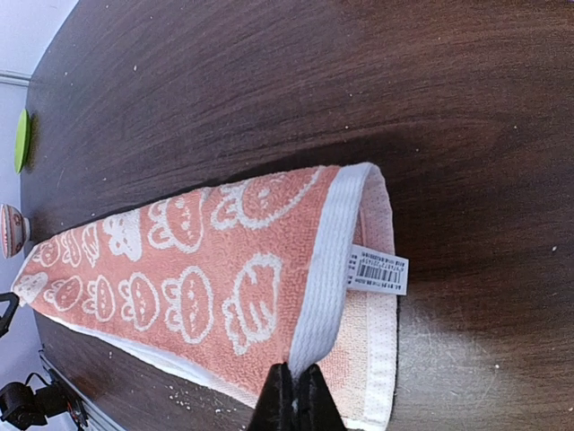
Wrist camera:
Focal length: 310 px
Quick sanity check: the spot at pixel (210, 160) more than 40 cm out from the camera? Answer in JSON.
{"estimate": false}

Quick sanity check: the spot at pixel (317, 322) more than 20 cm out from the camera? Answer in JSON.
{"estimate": false}

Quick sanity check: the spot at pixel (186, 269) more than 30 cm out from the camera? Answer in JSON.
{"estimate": false}

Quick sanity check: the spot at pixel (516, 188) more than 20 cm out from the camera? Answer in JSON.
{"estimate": false}

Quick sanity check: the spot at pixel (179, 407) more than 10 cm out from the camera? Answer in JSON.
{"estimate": true}

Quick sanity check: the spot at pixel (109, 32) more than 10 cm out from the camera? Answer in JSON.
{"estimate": true}

